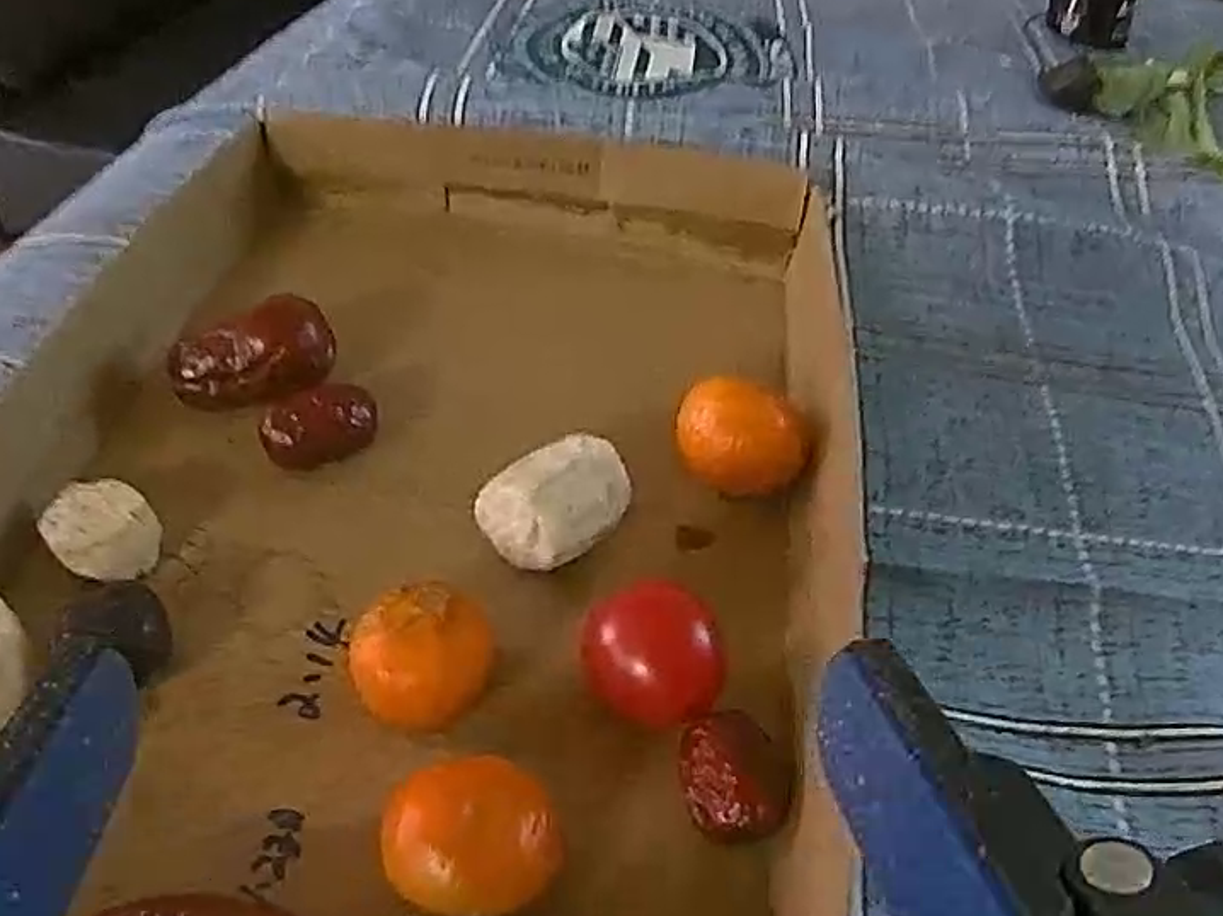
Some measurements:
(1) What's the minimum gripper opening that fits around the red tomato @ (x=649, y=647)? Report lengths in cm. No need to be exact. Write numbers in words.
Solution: three centimetres
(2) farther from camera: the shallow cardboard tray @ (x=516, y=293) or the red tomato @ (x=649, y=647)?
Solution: the shallow cardboard tray
